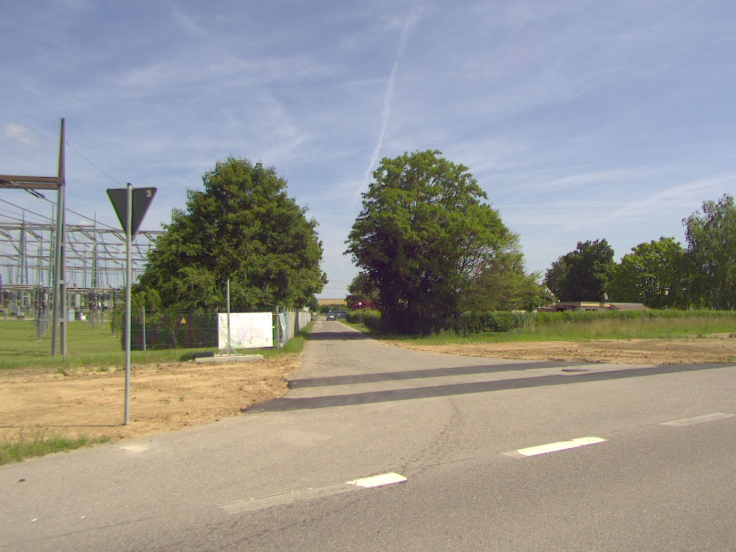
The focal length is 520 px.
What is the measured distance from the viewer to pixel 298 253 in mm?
38607

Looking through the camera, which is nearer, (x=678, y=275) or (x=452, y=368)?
(x=452, y=368)

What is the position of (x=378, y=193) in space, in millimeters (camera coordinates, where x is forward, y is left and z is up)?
(40428, -806, 6072)

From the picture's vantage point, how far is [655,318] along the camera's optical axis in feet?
164

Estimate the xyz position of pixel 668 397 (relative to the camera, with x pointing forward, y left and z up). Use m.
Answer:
(8.76, -5.00, -1.95)

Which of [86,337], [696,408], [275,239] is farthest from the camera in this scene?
[86,337]

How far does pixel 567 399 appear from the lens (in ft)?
28.3

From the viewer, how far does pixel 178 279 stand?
33.6m

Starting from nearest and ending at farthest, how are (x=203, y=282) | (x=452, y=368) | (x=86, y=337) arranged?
1. (x=452, y=368)
2. (x=203, y=282)
3. (x=86, y=337)

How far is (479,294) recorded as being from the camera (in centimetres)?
4132

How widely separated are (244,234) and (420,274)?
14.4 metres

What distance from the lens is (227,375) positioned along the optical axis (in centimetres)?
1313

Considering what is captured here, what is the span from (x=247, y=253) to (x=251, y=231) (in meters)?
1.47

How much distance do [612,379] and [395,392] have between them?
16.5 ft

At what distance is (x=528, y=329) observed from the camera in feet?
136

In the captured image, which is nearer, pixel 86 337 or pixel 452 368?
pixel 452 368

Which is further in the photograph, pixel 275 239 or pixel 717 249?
pixel 717 249

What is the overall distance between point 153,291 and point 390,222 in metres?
16.3

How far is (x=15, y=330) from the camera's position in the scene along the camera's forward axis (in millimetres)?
65297

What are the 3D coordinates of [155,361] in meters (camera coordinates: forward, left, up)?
(17.91, 7.39, -2.86)

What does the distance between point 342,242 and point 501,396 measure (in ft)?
119

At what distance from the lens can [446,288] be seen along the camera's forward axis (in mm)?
40865

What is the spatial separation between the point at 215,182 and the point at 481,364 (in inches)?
1043
